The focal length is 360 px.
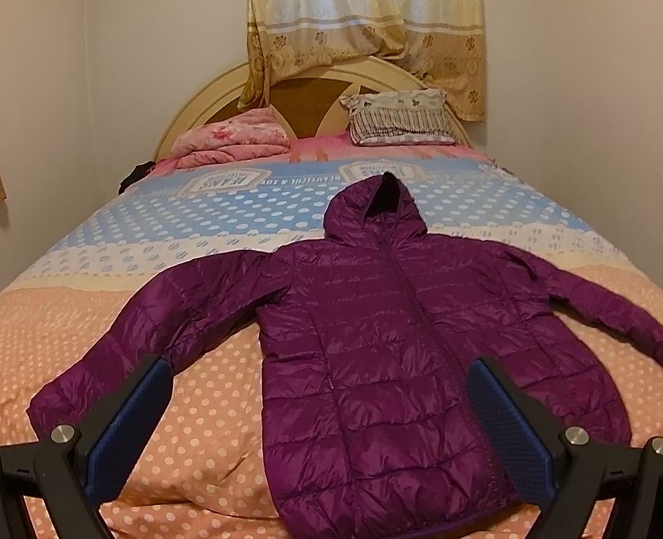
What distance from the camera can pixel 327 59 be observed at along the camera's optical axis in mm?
1721

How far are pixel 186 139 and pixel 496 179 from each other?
4.498 ft

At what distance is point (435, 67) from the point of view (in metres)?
1.820

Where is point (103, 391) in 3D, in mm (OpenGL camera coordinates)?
(-292, -161, -371)

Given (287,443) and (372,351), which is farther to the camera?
(372,351)

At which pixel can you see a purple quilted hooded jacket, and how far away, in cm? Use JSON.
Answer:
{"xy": [390, 354], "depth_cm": 42.4}

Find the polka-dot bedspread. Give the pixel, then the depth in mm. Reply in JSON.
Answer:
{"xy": [84, 320], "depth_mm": 521}

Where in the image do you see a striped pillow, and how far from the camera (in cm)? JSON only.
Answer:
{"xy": [398, 118], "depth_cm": 172.1}

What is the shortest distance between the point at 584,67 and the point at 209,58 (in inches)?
86.43

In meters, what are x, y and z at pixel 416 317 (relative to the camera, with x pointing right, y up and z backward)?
(0.119, -0.067, -0.487)

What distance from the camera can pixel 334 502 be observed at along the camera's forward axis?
276 mm

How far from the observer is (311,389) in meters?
0.388

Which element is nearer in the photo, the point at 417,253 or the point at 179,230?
the point at 417,253

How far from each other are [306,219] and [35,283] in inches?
27.94

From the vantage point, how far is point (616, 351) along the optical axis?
0.383m

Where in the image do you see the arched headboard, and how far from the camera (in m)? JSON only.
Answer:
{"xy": [223, 101], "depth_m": 1.847}

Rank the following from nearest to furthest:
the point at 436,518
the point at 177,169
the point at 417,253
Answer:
the point at 436,518 < the point at 417,253 < the point at 177,169

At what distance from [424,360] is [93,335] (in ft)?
1.667

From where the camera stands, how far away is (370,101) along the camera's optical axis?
69.84 inches

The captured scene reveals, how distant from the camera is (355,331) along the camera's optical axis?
18.26 inches

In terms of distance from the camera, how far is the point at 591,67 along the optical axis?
131.6 cm
